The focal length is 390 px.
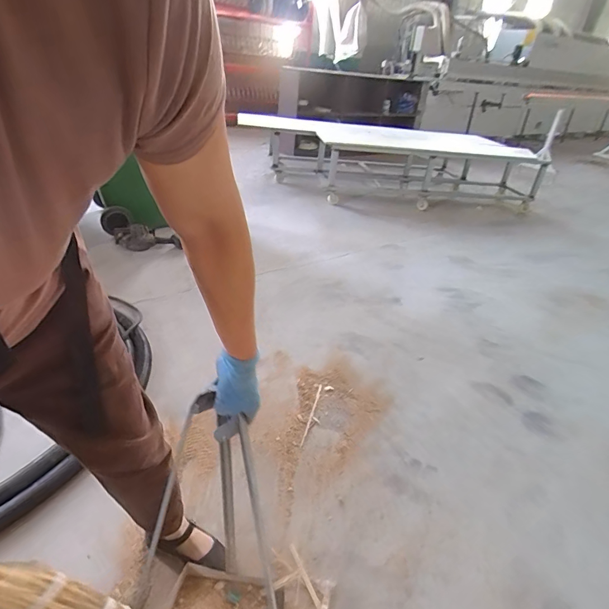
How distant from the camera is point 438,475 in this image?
121.6 centimetres

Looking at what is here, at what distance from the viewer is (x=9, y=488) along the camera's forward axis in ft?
3.162

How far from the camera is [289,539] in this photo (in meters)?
1.031

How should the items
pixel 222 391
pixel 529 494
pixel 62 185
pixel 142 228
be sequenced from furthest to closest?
pixel 142 228 > pixel 529 494 > pixel 222 391 > pixel 62 185

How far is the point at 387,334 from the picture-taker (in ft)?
5.998

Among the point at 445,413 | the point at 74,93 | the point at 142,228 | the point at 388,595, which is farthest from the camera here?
the point at 142,228

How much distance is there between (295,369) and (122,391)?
92.7 centimetres

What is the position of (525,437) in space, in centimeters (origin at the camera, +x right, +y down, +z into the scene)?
(78.4, 47.1, 136.8)

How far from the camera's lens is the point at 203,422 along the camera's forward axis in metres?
1.259

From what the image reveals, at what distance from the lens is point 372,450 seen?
1.281 meters

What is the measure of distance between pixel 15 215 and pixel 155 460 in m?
0.622

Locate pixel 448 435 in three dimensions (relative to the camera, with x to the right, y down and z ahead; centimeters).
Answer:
(52.1, 47.4, 139.5)

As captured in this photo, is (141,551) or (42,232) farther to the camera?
(141,551)

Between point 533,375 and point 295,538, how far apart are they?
1247mm

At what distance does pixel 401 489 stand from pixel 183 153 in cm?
116.8

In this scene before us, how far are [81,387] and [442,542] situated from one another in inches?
39.70

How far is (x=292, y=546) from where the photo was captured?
3.228 feet

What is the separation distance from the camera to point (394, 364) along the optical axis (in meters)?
1.683

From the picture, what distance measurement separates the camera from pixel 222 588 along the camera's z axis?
0.846 m

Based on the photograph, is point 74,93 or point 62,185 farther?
point 62,185

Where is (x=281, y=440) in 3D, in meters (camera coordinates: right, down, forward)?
(-0.076, 0.443, 1.256)

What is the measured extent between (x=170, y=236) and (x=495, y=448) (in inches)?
78.85

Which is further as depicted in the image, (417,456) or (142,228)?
(142,228)
